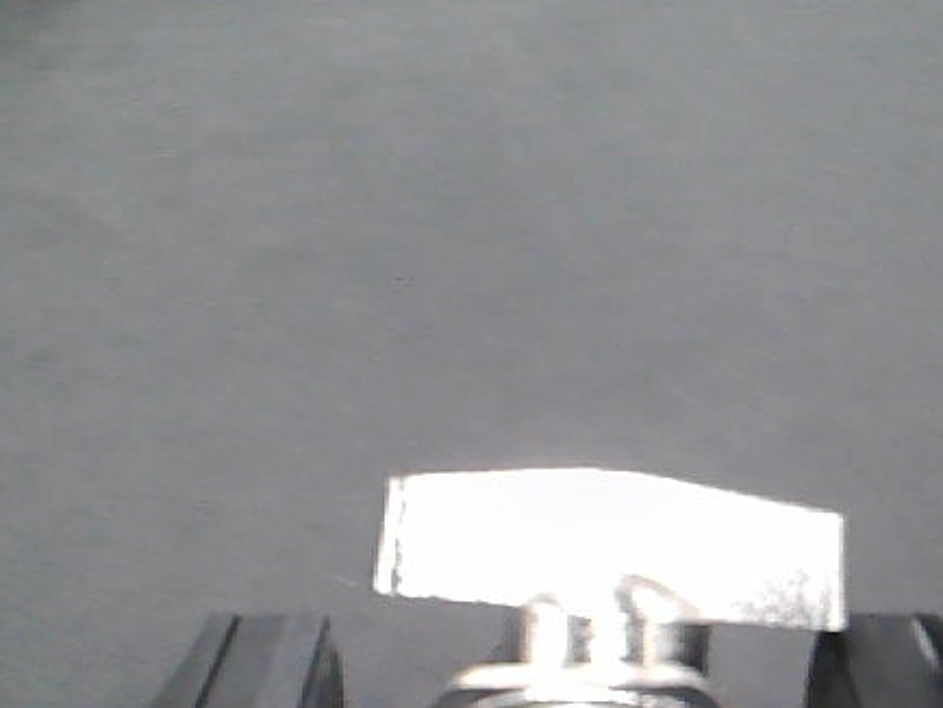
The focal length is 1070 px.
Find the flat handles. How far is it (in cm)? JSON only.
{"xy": [607, 544], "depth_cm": 11.1}
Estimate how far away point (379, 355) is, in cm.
55.1
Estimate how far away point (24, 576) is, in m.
0.451
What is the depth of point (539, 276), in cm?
59.2
